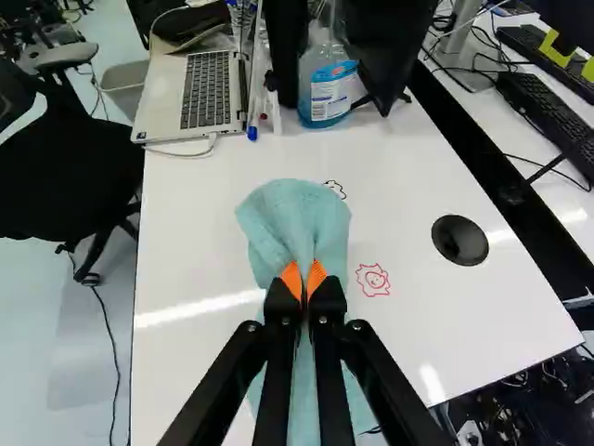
So how far away from us is the surface at (101, 347) in this picture?
(A) 97.8 cm
(B) 62.2 cm
A

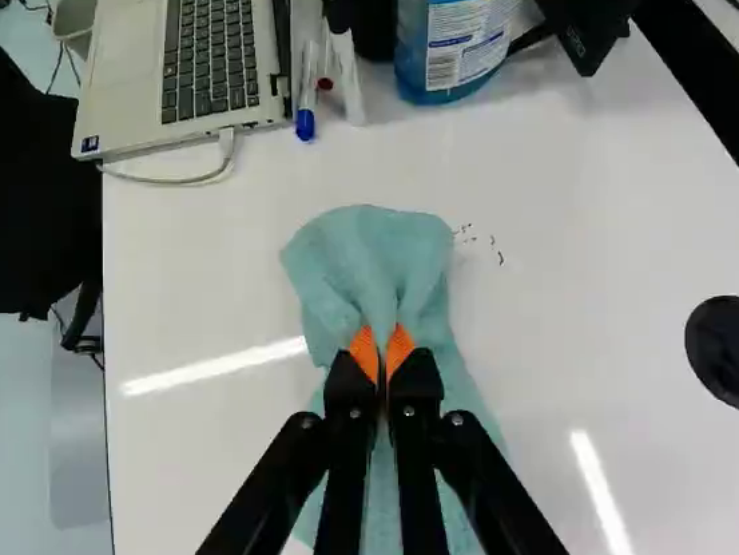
So how far away from us is the pens at (306, 107) in this picture?
(A) 32.8 cm
(B) 16.9 cm
A

